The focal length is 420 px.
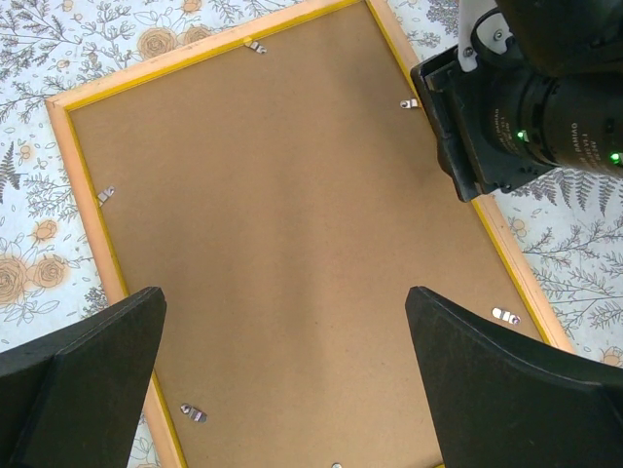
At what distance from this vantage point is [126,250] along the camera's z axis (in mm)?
366

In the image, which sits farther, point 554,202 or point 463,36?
point 554,202

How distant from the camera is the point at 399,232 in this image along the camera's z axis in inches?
14.79

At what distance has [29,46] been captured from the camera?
0.407m

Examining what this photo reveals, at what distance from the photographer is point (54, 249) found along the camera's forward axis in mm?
365

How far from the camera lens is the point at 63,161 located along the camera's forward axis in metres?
0.382

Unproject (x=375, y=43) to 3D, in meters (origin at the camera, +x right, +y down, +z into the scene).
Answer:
(0.062, -0.187, 0.416)

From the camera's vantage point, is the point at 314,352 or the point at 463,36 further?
the point at 314,352

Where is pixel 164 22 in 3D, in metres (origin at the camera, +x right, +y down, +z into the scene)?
(-0.149, -0.213, 0.416)

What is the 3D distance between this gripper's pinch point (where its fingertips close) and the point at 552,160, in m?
0.162

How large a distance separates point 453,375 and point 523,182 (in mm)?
212

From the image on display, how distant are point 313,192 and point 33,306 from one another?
0.267 metres

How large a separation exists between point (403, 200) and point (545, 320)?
157 millimetres

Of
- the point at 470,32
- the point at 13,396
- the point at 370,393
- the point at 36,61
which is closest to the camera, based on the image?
the point at 13,396

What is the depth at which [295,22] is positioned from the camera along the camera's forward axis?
420mm

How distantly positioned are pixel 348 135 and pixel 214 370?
241mm

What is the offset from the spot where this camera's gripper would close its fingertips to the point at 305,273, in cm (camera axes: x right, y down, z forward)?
(0.3, 1.4, 21.7)

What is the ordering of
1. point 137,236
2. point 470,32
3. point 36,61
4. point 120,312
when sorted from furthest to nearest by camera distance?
point 36,61 > point 137,236 > point 470,32 > point 120,312

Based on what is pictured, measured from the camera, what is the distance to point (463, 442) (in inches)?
4.06

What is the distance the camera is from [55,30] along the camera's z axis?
16.20 inches

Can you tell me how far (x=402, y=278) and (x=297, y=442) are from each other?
16.1 cm

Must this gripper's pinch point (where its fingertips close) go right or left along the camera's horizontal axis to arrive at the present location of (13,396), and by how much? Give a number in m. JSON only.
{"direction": "left", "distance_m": 0.040}

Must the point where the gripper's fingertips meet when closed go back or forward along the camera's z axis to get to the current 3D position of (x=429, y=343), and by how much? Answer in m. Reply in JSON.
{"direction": "back", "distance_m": 0.022}

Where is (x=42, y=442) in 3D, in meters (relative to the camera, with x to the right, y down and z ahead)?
(-0.049, 0.038, 0.073)

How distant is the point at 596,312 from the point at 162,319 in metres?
0.373

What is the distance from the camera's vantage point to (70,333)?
9.4 centimetres

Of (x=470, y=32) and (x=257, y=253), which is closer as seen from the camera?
(x=470, y=32)
